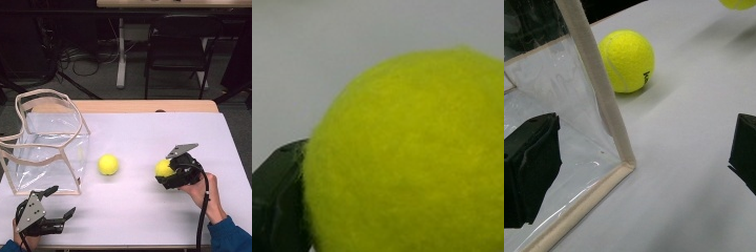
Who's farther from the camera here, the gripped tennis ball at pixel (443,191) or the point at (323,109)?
point at (323,109)
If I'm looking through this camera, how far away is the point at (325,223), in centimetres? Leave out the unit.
7.7
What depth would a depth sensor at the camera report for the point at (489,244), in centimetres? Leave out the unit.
6.5
